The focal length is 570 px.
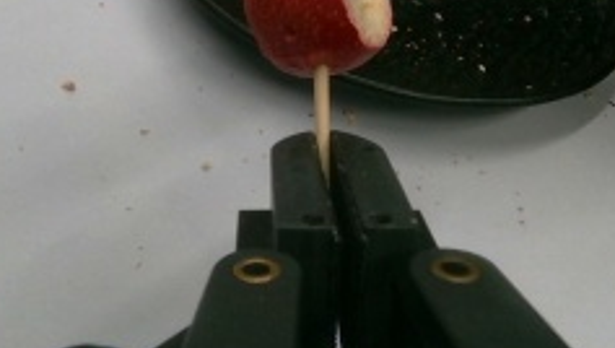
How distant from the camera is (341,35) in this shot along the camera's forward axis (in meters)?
0.086

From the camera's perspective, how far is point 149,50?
0.666ft

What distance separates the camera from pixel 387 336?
7.8 centimetres

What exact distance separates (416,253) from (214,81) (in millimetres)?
140

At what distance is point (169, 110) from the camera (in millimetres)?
187

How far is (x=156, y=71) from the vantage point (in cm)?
19.7

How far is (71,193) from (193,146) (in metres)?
0.040

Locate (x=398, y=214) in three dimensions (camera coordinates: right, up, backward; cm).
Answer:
(1.2, -0.5, -7.9)

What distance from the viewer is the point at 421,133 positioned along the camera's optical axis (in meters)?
0.204

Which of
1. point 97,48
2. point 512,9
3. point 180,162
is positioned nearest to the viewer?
point 180,162

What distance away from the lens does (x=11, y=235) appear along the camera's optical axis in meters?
0.148

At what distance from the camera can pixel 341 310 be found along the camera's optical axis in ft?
0.280

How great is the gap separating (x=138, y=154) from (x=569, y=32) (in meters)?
0.181

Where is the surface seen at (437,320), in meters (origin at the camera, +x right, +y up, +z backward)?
(0.014, -0.016, -0.062)

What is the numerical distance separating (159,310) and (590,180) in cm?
15.5

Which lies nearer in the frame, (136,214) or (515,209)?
(136,214)

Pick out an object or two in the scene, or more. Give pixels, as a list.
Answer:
- stick (317,102)

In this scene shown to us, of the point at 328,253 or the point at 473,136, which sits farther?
the point at 473,136
